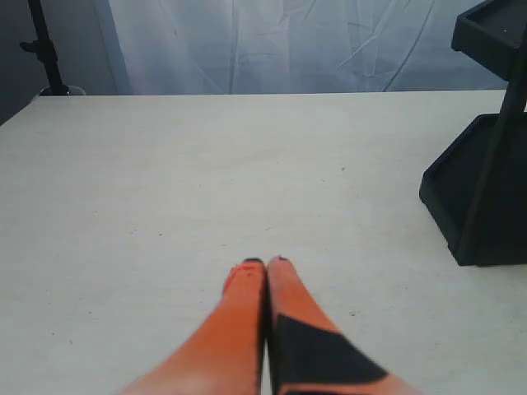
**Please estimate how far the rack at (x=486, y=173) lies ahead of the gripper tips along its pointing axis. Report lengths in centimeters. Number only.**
19.5

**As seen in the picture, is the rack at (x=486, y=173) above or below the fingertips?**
above

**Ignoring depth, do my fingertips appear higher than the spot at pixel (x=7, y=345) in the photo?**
yes

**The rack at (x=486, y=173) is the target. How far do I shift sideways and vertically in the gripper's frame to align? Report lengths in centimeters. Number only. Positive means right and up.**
[+17.1, -3.4]

